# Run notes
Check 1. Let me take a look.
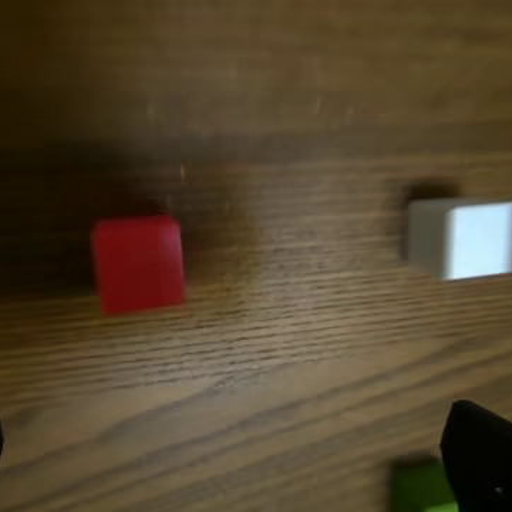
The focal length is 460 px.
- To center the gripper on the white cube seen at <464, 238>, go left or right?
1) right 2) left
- 1
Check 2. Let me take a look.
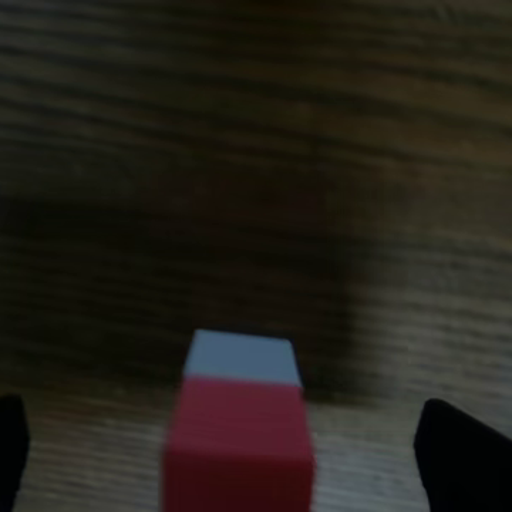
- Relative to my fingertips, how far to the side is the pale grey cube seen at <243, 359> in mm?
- Right: 5 mm.
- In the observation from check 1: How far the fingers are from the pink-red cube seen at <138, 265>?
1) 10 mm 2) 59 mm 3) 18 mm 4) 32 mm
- 2
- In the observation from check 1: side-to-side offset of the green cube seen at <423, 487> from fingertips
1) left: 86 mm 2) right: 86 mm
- 2
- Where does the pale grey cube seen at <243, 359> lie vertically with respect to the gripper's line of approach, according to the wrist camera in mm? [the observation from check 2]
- Up: 4 mm.
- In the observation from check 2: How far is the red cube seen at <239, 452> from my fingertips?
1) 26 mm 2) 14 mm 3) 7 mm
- 1
